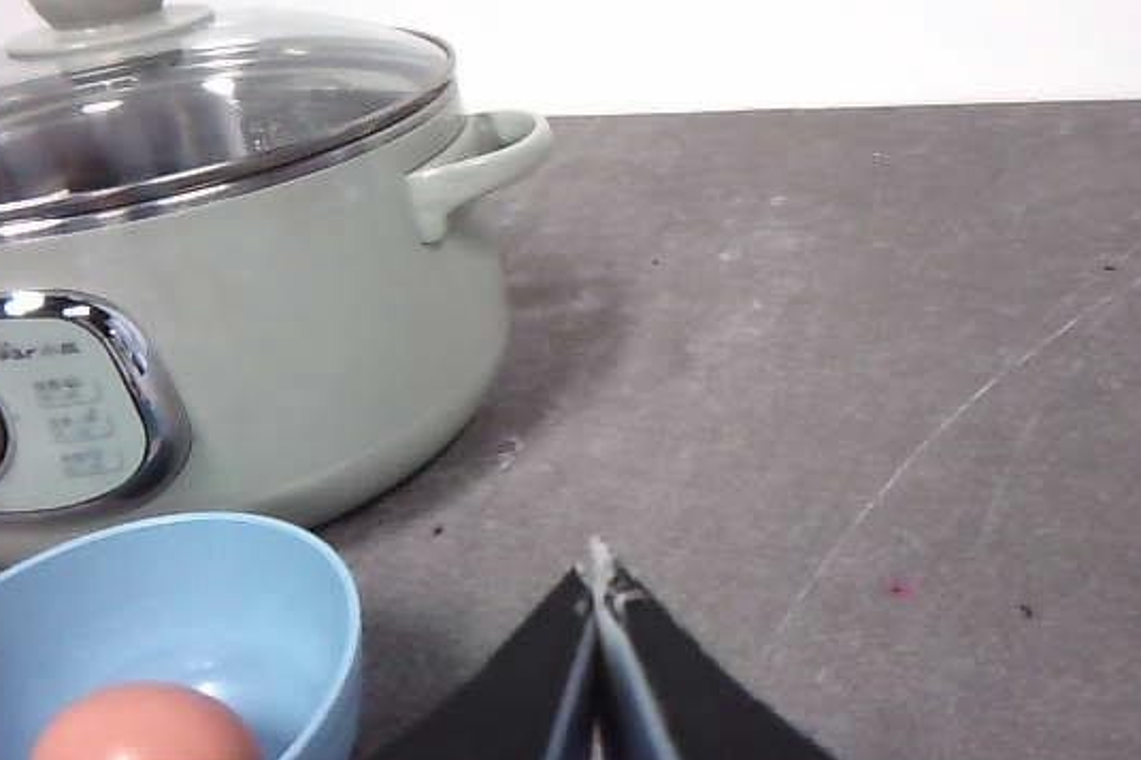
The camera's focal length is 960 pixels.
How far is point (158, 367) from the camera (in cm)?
28.0
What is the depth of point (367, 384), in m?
0.32
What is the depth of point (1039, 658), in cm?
27.5
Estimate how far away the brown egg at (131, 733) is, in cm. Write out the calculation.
Real size ≈ 4.9 cm
Edge pixels: (34, 747), (239, 719)
Apparent size = sqrt((239 - 34)^2 + (747 - 719)^2) = 207 px
Depth = focal length * real size / apparent size = 960 * 4.9 / 207 = 22.7 cm
